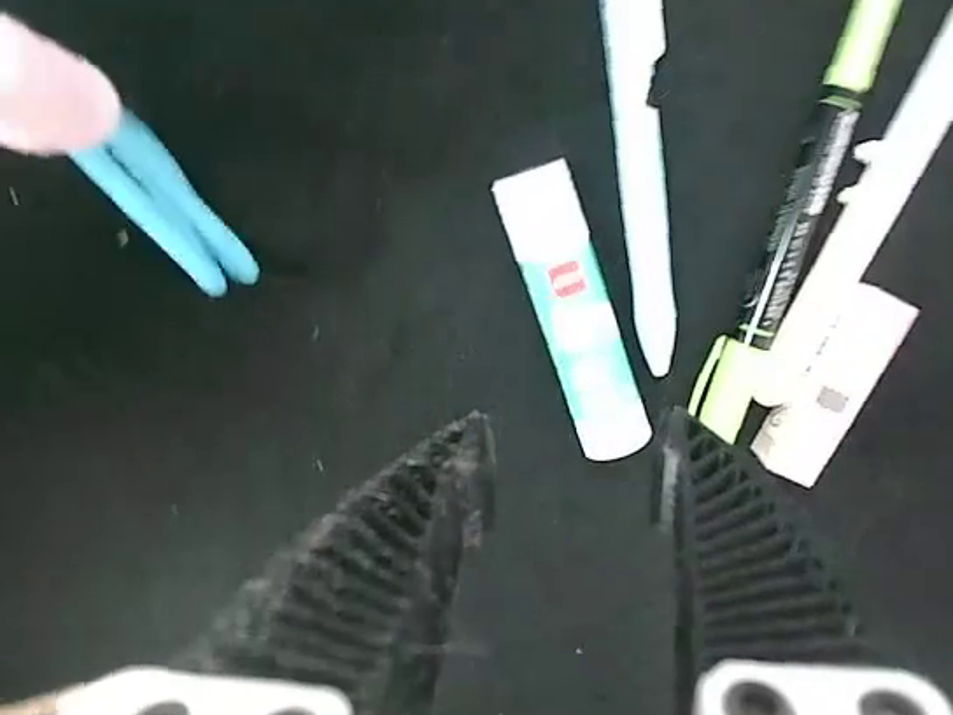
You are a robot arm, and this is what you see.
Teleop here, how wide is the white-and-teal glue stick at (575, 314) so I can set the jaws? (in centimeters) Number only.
2.0
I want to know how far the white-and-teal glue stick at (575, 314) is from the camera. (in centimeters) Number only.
20.8
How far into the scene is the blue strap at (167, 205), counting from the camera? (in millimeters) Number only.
194
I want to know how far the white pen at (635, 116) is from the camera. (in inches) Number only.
8.4
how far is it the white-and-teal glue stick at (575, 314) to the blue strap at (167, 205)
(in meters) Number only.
0.104
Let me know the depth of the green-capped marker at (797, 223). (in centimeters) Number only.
23.0
